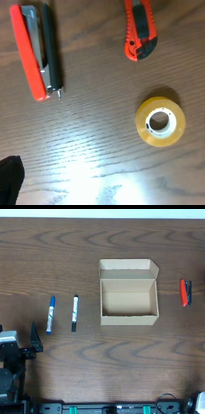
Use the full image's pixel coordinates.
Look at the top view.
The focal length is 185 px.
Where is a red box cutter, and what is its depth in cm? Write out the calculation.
Position in the image: (139, 31)
Edge pixels: (126, 30), (156, 30)
Size in pixels = 156 - 126 = 30 px
True size ≈ 3.2 cm
Depth = focal length × true size / size in pixels = 185 × 3.2 / 30 = 19.7 cm
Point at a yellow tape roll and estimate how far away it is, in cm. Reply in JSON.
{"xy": [160, 122], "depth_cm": 22.5}
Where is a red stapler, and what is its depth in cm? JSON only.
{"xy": [36, 52], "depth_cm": 19.8}
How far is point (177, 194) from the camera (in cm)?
24.2
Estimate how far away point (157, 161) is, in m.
0.235
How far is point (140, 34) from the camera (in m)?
0.196
